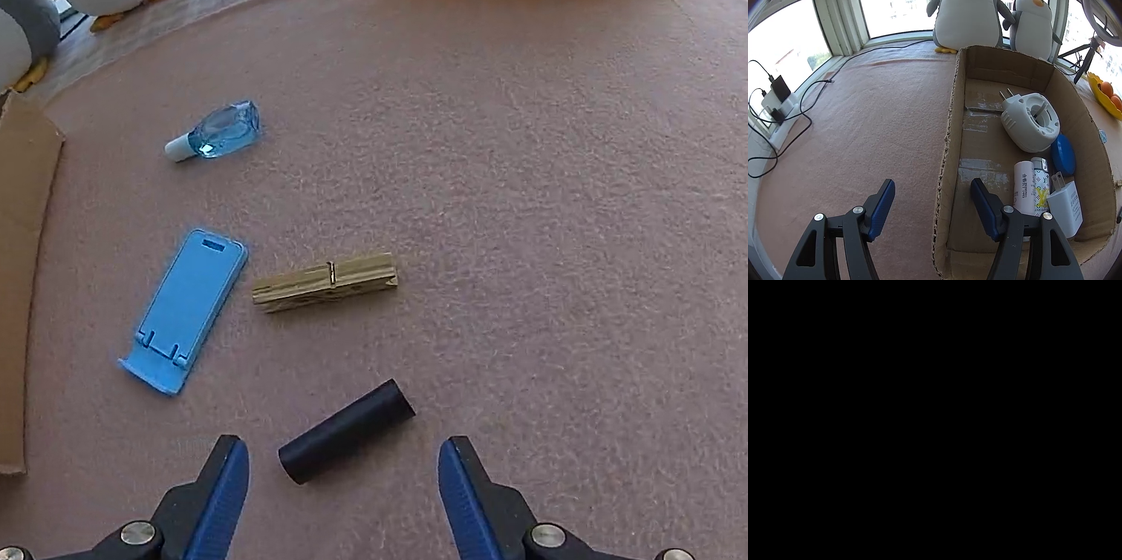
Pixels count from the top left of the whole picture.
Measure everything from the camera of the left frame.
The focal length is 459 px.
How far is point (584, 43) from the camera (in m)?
0.200
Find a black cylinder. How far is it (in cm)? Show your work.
Pixel: (347, 431)
Edge pixels: (286, 471), (404, 396)
Span in pixels = √((404 - 286)² + (471 - 396)²) = 140 px
Physical span ≈ 5.1 cm
Distance from the camera = focal length · physical span / span in pixels = 459 · 5.1 / 140 = 16.7 cm
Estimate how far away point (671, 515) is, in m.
0.132
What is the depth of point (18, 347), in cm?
22.1
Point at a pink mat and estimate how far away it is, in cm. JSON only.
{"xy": [562, 183], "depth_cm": 18.1}
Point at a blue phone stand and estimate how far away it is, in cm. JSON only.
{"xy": [184, 309], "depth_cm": 20.4}
